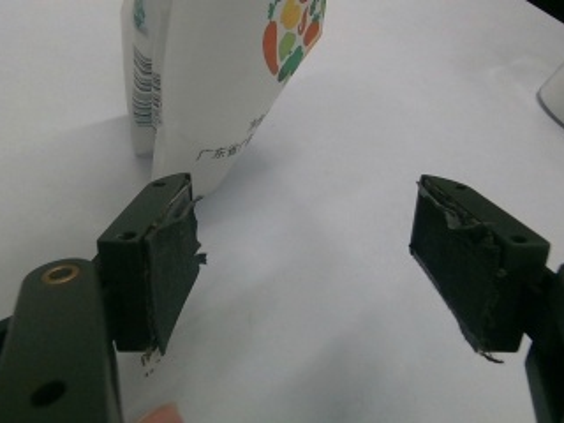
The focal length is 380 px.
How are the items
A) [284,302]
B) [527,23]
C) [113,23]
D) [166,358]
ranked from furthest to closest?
[527,23]
[113,23]
[284,302]
[166,358]

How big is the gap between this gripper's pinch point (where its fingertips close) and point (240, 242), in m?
0.036

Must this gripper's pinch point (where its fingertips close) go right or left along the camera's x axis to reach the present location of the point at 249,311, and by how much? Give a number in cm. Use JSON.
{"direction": "left", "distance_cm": 2.0}

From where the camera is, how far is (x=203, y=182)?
13.9 centimetres

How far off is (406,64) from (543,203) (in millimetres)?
131

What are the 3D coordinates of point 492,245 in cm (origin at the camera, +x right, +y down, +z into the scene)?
(4.1, 0.7, 7.5)

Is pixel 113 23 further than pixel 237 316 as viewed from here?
Yes

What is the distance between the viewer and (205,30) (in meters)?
0.094

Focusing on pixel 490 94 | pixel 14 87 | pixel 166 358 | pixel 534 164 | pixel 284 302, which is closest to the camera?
pixel 166 358

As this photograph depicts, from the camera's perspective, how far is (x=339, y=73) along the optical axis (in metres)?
0.236

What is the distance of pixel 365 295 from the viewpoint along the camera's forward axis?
139mm

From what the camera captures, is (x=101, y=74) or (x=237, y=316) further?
(x=101, y=74)

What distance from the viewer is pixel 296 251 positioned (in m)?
0.142

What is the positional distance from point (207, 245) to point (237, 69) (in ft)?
0.193

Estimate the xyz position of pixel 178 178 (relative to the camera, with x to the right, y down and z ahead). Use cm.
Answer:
(-2.6, -0.8, 9.8)

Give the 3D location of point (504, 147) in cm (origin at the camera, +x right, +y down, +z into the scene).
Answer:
(13.9, -4.0, 23.9)

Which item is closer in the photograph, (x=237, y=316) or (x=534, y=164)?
(x=237, y=316)

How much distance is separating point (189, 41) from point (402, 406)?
121mm

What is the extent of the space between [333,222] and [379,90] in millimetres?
120

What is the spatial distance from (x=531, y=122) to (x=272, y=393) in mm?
271

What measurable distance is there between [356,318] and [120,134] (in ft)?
0.377

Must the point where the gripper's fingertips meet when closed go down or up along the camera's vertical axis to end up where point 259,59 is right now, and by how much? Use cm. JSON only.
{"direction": "up", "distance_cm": 4.7}

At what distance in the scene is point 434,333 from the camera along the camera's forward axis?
0.137 metres

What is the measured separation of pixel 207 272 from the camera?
126 mm

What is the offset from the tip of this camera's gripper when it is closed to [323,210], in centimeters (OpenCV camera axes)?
(0.8, -0.2, 4.8)

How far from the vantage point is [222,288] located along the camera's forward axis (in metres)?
0.124

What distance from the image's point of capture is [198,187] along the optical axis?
0.457 ft
